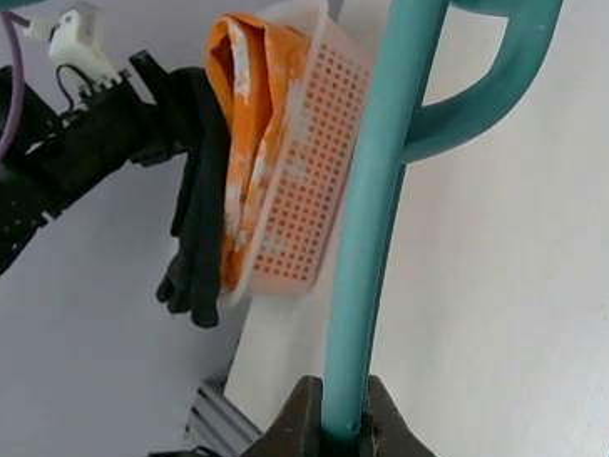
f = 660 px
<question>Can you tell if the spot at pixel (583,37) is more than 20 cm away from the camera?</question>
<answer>Yes</answer>
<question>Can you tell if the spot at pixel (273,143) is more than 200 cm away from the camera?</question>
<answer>No</answer>
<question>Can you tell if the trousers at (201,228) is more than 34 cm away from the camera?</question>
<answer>Yes</answer>
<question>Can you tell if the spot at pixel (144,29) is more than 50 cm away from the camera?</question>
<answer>Yes</answer>
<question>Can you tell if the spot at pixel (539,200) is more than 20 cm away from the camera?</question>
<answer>Yes</answer>
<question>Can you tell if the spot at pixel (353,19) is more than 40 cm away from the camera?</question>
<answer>Yes</answer>
